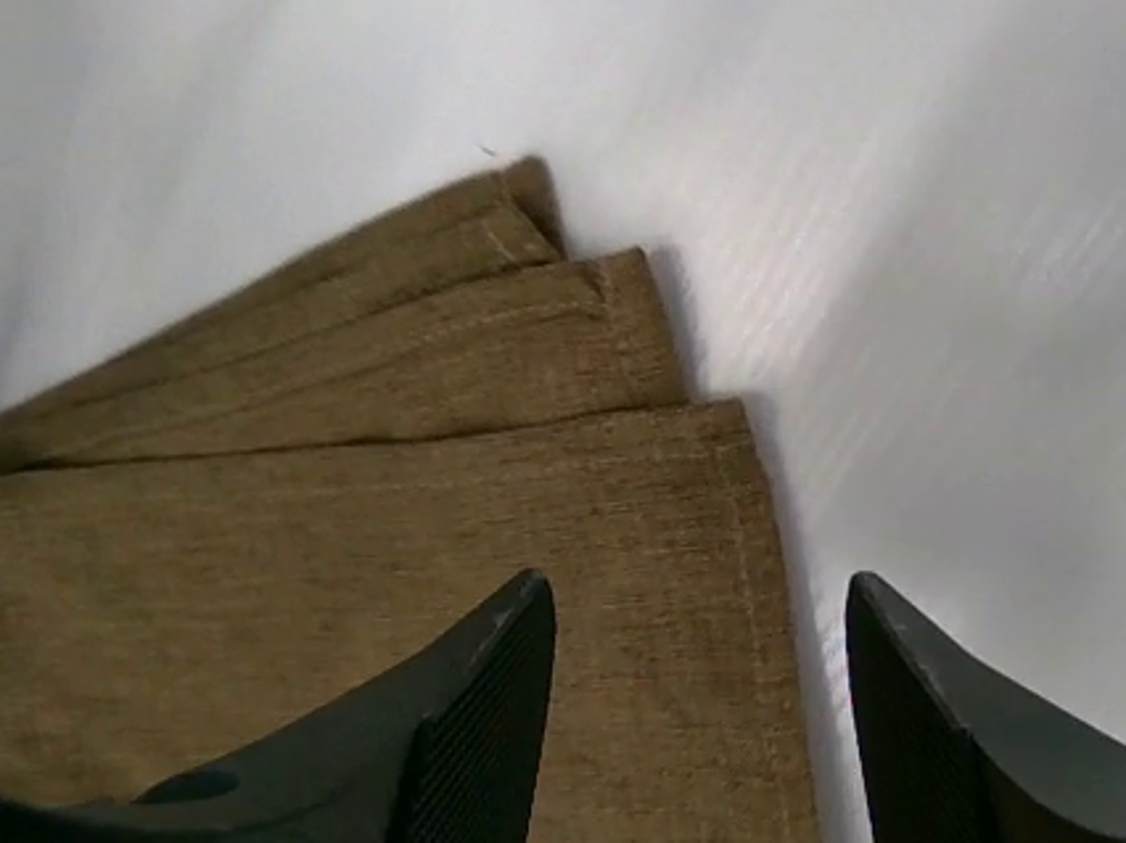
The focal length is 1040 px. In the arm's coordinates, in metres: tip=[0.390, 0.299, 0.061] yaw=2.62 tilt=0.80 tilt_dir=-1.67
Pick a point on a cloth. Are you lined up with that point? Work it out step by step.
Cloth: at (141, 569)
Going straight down, the gripper lands at: (783, 531)
Offset right in the image: about -0.168 m
Offset up in the image: about -0.026 m
Image right, in the arm's axes = (cos(yaw), sin(yaw)) = (cos(2.62), sin(2.62)) = (-0.867, 0.498)
Image up, in the arm's axes = (-sin(yaw), cos(yaw)) = (-0.498, -0.867)
Move = offset right * image right + offset up * image up = -0.168 * (-0.867, 0.498) + (-0.026) * (-0.498, -0.867) = (0.159, -0.061) m
New position = tip + move = (0.390, 0.299) + (0.159, -0.061) = (0.549, 0.238) m
Length of the move = sqrt(0.159^2 + (-0.061)^2) = 0.170 m
Lined up (within 0.02 m)? 0.170 >= 0.02, so no
